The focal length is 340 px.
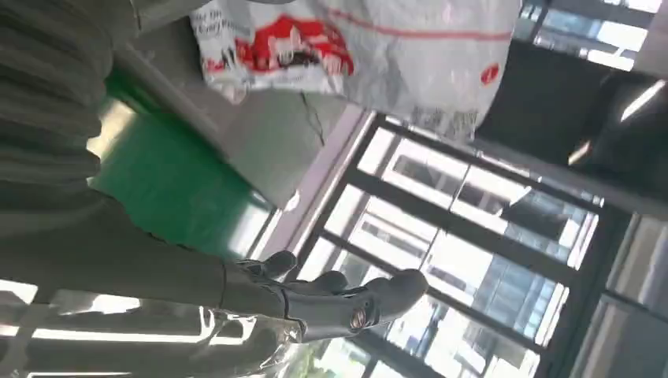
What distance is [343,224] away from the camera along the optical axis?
3.040 meters

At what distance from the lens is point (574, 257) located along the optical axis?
8.325ft

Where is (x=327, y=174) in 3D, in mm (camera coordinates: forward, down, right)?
(2972, -147, -62)

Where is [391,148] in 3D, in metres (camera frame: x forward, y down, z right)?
(3.210, -0.404, 0.540)

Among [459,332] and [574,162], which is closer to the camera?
[574,162]

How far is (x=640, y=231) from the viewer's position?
7.977 feet

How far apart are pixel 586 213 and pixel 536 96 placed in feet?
9.266

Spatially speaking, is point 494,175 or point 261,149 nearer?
point 261,149

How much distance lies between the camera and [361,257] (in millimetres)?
2933

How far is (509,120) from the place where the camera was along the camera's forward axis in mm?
402

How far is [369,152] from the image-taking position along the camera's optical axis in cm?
323.4

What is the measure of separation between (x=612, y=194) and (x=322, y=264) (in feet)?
8.901

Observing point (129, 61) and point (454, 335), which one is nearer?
point (129, 61)

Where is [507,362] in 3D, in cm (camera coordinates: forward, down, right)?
(241.8, 122.8, 124.0)

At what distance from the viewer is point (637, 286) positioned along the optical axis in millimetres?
2330

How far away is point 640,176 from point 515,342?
258.5cm

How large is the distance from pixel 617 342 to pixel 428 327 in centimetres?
121.8

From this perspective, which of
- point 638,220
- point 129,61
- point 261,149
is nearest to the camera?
point 129,61

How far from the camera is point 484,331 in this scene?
252.7 centimetres

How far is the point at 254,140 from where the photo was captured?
1.940 feet

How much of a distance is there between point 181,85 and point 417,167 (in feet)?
9.426

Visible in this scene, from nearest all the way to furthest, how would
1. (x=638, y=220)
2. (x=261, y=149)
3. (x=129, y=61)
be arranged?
1. (x=129, y=61)
2. (x=261, y=149)
3. (x=638, y=220)

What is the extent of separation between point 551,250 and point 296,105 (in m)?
2.672
